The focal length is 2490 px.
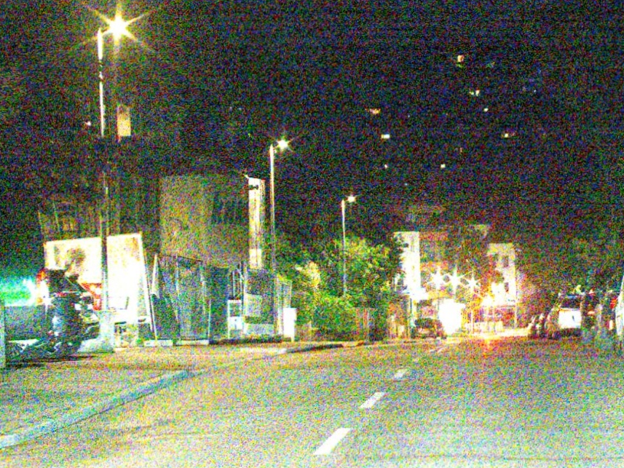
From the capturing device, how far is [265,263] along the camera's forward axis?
70.4m

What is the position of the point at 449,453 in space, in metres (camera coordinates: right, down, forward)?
(1.03, 1.63, 18.65)

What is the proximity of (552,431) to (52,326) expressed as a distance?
18176 millimetres

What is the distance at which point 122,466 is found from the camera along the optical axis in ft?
61.4

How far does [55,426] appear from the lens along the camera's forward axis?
78.2 ft

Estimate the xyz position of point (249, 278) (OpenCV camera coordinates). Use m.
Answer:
(-1.60, 1.13, 64.40)

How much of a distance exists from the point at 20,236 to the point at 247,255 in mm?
33617

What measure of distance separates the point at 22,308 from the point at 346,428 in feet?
46.4

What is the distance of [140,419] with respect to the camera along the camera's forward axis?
24.8 m

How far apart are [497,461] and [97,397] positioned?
10.1m

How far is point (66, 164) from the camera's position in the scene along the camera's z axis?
3585 cm

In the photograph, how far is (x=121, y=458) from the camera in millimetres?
19469

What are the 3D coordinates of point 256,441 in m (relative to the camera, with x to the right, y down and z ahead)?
(-0.45, 1.70, 20.62)

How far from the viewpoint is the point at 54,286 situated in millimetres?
37802

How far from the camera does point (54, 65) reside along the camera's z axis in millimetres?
33461

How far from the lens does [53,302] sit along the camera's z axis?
37.9 m
